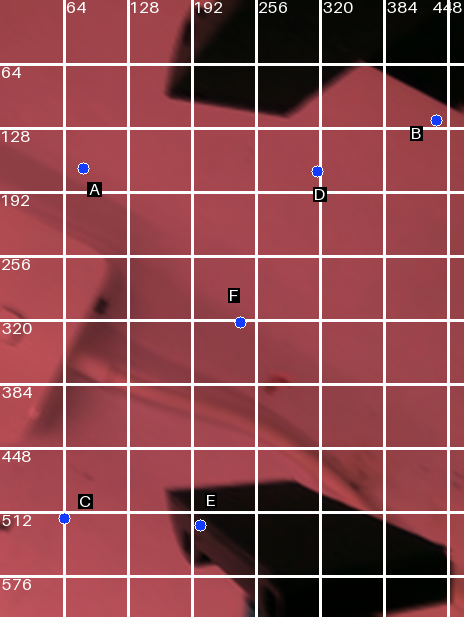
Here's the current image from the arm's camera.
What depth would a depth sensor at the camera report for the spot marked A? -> 25.9 centimetres
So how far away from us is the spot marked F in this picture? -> 25.7 centimetres
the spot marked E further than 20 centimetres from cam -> no
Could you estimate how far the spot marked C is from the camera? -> 24.8 centimetres
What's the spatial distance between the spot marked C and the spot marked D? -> 19.2 centimetres
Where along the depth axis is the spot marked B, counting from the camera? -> 26.8 centimetres
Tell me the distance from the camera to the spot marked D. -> 26.4 centimetres
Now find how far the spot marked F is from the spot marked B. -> 12.6 centimetres
